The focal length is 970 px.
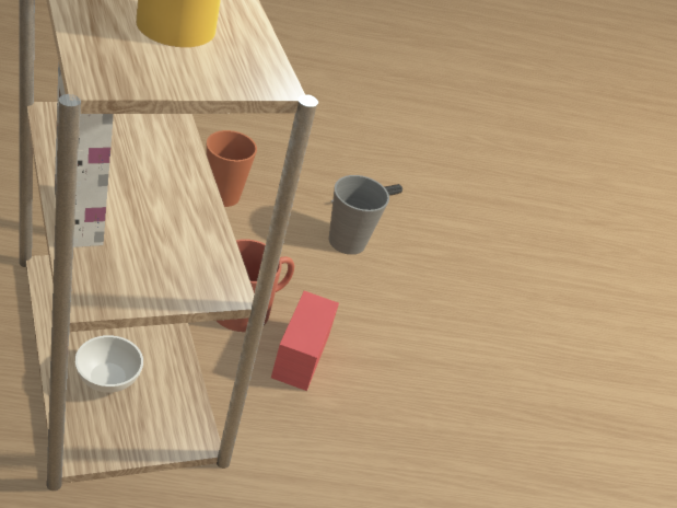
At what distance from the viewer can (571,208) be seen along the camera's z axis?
1795 mm

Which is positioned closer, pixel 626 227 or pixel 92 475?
pixel 92 475

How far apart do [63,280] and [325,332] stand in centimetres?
48.7

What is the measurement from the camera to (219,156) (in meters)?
1.584

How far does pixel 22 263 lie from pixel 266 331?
363mm

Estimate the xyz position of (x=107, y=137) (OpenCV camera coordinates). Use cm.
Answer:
(-22.8, -11.5, 95.7)

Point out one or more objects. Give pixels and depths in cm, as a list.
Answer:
- bowl [108,364]: 126.9 cm
- cup [226,169]: 152.0 cm
- block [304,341]: 130.5 cm

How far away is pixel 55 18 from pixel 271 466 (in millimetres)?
622

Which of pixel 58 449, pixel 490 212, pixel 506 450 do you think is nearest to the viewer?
pixel 58 449

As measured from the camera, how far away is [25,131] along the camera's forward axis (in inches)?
48.51

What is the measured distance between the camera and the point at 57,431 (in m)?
1.061

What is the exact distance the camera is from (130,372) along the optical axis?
1260 mm

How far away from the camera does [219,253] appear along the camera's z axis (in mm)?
1085

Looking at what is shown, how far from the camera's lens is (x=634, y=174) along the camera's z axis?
75.91 inches

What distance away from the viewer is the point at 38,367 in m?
1.262

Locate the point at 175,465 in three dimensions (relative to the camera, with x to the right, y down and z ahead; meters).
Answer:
(-0.200, 0.260, 1.189)

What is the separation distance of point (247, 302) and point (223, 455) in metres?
0.255
